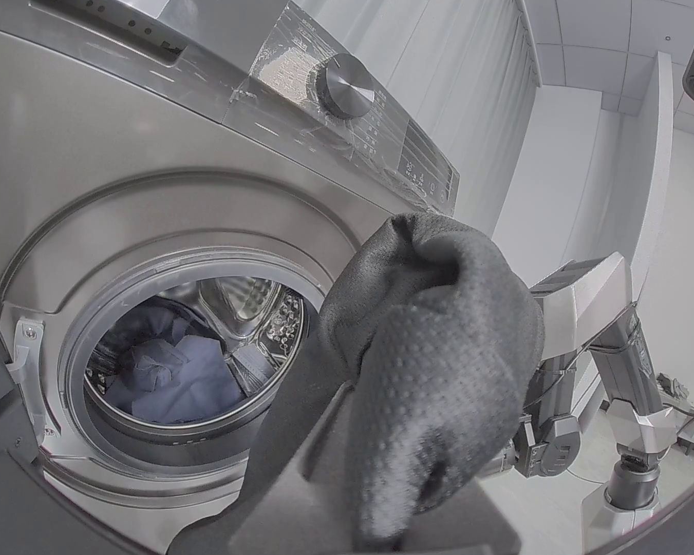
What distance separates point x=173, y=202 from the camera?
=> roughly 6.9 in
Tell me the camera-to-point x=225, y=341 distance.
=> roughly 23.4 in
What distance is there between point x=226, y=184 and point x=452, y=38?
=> roughly 56.1 in
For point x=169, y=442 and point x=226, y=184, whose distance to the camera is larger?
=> point x=169, y=442
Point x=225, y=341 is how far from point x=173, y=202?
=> roughly 19.2 in
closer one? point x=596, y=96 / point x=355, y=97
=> point x=355, y=97
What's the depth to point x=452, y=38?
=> roughly 36.0 in
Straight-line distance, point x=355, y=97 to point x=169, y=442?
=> roughly 19.0 in
